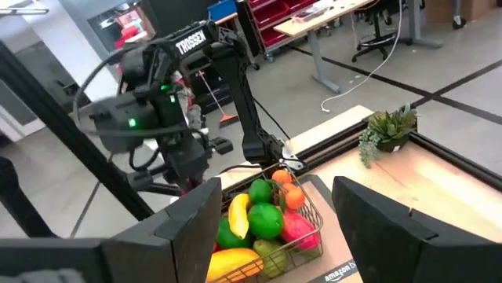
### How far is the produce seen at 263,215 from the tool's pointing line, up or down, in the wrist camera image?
23.8 centimetres down

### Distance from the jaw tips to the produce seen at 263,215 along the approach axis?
roughly 30.2 centimetres

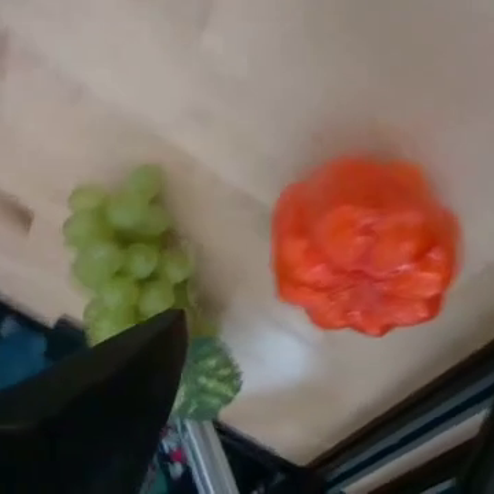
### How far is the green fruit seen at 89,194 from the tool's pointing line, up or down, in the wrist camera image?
0.8 centimetres up

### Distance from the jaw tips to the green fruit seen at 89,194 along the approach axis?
roughly 10.5 centimetres

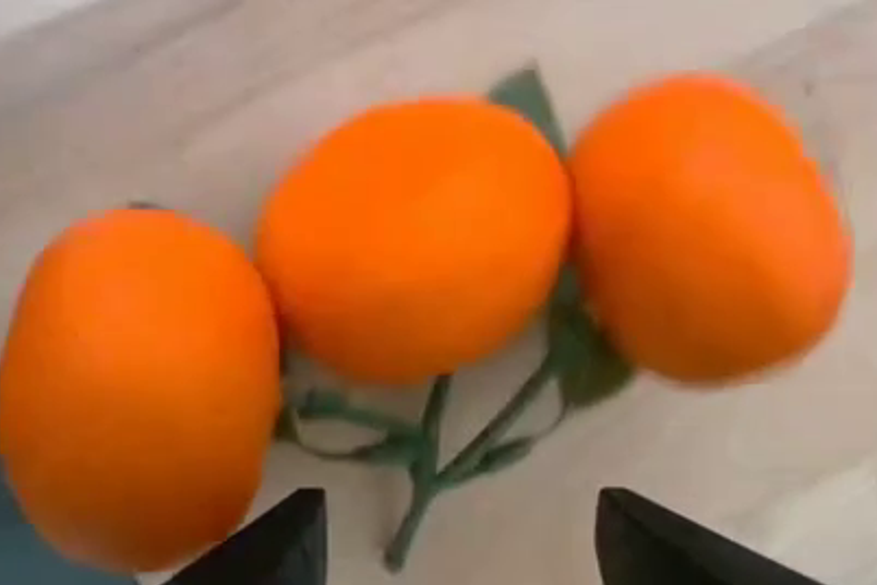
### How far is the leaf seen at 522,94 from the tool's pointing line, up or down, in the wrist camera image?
6.3 centimetres up

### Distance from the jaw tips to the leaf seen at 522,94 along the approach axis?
roughly 3.5 centimetres

